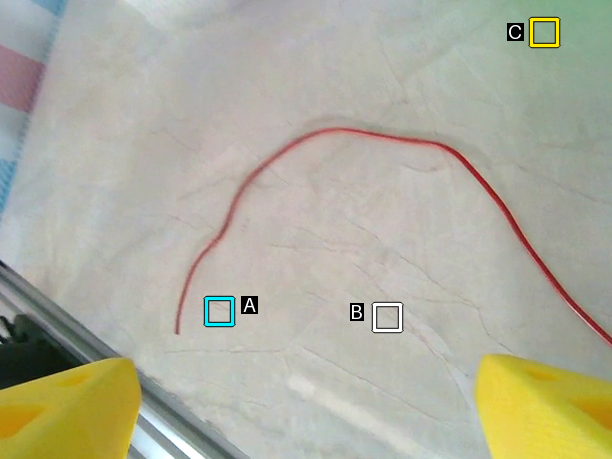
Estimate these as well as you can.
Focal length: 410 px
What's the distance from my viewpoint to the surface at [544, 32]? Around 9.3 in
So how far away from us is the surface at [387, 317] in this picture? Around 10.3 in
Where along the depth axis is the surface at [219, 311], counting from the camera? Around 13.4 in
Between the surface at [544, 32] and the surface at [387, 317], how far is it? Around 7.6 in
